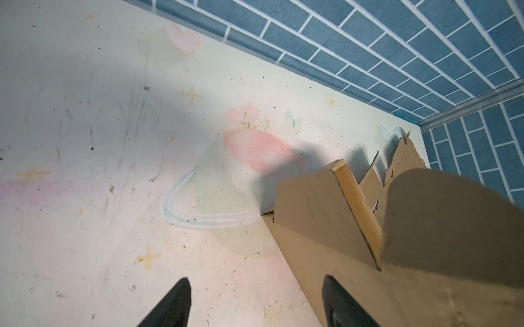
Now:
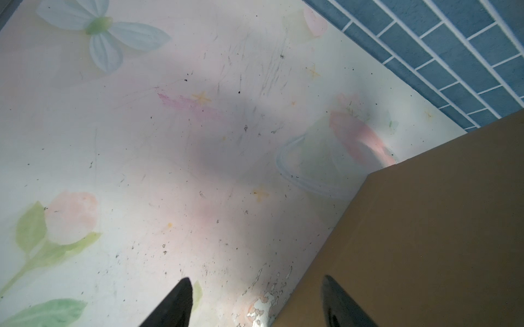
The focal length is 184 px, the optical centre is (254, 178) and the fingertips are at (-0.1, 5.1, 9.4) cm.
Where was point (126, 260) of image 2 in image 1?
out of view
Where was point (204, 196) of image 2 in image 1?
[64, 296]
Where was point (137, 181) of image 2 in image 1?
out of view
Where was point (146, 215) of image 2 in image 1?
out of view
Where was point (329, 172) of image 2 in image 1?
[234, 198]
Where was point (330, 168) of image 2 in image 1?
[234, 194]
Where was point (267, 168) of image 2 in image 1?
[152, 225]
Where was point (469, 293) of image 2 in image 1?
out of view
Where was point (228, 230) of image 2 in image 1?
[110, 320]
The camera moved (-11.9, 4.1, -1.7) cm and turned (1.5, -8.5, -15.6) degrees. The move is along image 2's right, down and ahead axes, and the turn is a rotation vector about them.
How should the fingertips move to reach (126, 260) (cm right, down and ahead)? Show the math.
In image 1: out of view, so can't triangulate
Depth by eye ~ 18.5 cm
Right of the camera ~ -12.9 cm
Down from the camera ~ 7.7 cm
From the fingertips = (right, down, depth) - fingertips = (-12.9, 7.7, 18.5) - (-0.1, 5.1, 9.4) = (-12.8, 2.6, 9.1) cm
Between the fingers? no
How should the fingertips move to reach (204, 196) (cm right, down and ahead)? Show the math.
In image 1: (64, 296)
Lens distortion: small
Without the rotation = (64, 296) rotated by (-1.5, 8.5, 15.6) degrees = (90, 241)
Disparity in x = 90 - 204 = -114 px
Pixels from centre = 90 - 254 = -164 px
Depth = (focal length * move right - pixels from centre * move ahead) / disparity = (184 * (-11.9) - (-164) * (-1.7)) / (-114) = (-2189.6 - 278.8) / (-114) = -2468.4 / (-114) = 21.7 cm
Right of the camera ~ -6.0 cm
Down from the camera ~ 2.0 cm
From the fingertips = (right, down, depth) - fingertips = (-6.0, 2.0, 21.7) - (-0.1, 5.1, 9.4) = (-5.9, -3.1, 12.3) cm
Between the fingers? no
